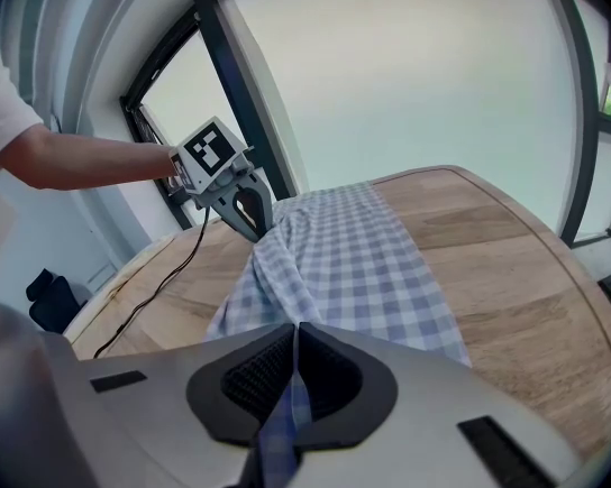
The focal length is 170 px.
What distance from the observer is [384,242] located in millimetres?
187

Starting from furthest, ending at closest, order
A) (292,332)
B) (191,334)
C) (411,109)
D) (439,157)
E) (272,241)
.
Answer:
(439,157) → (411,109) → (272,241) → (191,334) → (292,332)

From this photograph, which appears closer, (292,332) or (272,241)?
(292,332)

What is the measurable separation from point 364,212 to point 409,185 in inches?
5.05

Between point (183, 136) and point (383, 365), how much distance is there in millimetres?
1366

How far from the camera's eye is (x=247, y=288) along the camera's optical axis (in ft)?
0.55

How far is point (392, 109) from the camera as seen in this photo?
0.52 meters

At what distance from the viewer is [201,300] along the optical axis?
8.17 inches

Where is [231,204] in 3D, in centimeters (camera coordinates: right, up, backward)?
(-11.2, 6.0, -24.2)

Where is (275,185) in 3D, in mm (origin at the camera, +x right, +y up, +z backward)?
(-133, 264, -734)

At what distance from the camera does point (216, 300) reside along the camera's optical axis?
19.9 centimetres

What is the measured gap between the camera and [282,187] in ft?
2.40

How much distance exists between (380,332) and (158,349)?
24.5cm

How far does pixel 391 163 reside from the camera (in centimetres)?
64.3

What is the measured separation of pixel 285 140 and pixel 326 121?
20.1cm

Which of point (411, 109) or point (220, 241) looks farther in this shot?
point (411, 109)

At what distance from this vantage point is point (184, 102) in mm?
680
